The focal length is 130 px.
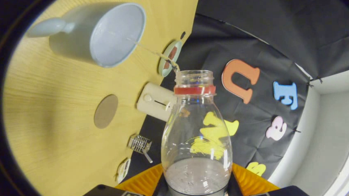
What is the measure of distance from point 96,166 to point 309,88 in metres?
2.043

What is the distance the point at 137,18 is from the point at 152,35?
28.7cm

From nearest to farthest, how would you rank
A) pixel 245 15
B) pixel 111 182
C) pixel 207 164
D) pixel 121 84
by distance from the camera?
pixel 207 164, pixel 121 84, pixel 111 182, pixel 245 15

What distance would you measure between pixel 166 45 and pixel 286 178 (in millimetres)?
2049

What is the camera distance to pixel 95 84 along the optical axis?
9.99 inches

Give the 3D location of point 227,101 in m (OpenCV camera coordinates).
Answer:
(0.381, 0.024, 0.915)

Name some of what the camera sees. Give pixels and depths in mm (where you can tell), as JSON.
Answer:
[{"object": "pale wooden table", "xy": [55, 123]}, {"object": "cream-coloured box", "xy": [152, 101], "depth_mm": 512}, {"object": "bright strip light", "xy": [348, 170]}, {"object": "round brown coaster", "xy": [105, 111], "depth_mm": 338}, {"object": "white cup", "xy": [100, 34]}, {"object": "white wall", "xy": [345, 123]}]

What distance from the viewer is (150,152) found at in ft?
2.854

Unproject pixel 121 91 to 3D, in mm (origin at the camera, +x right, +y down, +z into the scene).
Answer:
(-165, -27, 395)

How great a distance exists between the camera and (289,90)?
960 mm

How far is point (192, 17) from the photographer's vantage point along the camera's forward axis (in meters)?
0.690

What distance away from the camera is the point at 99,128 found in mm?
329

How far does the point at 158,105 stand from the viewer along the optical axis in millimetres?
510

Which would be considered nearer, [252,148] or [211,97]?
[211,97]

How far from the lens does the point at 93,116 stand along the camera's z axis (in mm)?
284

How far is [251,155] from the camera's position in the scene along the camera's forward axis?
91.5 centimetres

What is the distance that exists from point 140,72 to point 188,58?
52.5cm

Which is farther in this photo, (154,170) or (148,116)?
(148,116)
